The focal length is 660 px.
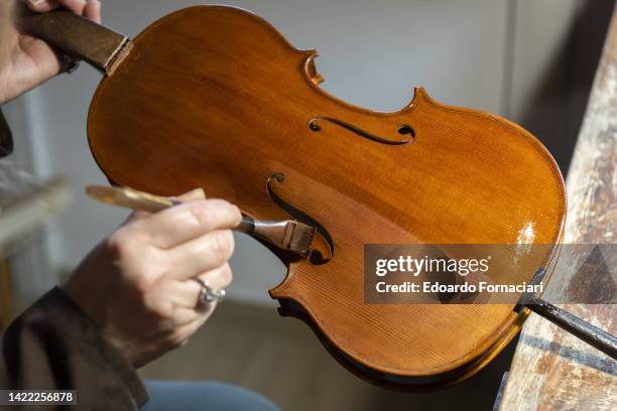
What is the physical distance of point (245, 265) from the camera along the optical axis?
1595 mm

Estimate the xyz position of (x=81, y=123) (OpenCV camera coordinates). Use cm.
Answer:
(-53, -19, 155)

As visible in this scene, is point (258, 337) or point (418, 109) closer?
point (418, 109)

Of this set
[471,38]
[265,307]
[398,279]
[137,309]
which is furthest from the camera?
[265,307]

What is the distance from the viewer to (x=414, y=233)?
59 cm

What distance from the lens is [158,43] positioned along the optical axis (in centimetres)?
75

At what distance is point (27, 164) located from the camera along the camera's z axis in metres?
1.58

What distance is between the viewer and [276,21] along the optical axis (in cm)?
139

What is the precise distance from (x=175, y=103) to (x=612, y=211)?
467 mm

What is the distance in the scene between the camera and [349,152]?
653 mm

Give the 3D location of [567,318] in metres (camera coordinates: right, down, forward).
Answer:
(0.21, 0.09, 0.53)

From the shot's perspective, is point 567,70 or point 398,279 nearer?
point 398,279

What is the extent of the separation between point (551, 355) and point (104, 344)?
35 centimetres

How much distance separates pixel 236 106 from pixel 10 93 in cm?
27

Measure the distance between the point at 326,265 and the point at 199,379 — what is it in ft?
3.50

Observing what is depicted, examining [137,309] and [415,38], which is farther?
[415,38]

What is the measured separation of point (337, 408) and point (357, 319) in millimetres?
937

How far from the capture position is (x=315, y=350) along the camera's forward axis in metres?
1.59

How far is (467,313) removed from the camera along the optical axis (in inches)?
21.5

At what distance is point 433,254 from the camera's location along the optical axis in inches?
23.0

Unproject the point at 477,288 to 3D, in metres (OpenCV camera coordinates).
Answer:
(0.14, 0.07, 0.55)

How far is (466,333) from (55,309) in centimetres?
31

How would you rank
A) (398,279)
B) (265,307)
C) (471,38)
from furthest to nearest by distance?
1. (265,307)
2. (471,38)
3. (398,279)
